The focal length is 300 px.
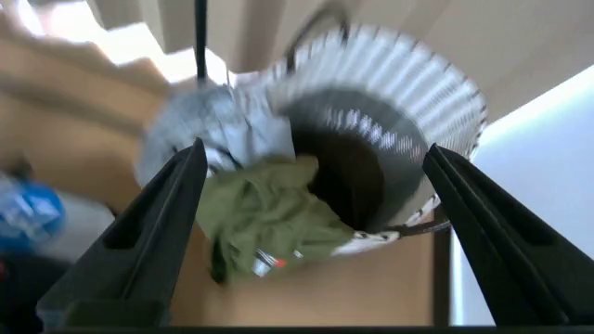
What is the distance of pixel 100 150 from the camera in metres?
0.74

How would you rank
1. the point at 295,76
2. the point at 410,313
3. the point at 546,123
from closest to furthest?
the point at 295,76 → the point at 546,123 → the point at 410,313

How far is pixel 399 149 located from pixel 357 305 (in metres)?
0.44

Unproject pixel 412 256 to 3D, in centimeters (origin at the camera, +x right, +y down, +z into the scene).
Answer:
(35.3, 26.7, 90.7)

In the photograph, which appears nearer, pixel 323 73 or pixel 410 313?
pixel 323 73

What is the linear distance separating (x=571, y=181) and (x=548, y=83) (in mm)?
244

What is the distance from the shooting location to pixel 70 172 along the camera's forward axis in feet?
2.31

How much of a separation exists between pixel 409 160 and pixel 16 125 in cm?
93.5

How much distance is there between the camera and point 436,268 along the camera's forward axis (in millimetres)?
935

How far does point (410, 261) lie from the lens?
902 millimetres

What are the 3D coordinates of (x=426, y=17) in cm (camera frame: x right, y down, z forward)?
(30.0, -34.7, 68.5)

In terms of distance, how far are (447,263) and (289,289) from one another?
499 millimetres

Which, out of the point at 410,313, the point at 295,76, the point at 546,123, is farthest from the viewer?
the point at 410,313

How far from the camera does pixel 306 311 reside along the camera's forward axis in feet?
2.53

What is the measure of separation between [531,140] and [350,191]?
435 millimetres

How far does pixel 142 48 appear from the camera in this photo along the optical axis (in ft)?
2.81

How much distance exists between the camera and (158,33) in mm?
829

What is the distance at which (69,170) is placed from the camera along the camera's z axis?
2.314 ft

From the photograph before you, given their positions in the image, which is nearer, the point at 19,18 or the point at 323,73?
the point at 323,73

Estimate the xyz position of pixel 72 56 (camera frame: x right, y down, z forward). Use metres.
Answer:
(-0.597, -0.300, 0.795)

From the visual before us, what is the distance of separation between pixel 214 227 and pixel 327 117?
459mm

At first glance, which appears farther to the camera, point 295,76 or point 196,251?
point 196,251

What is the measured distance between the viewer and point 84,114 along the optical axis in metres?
0.76
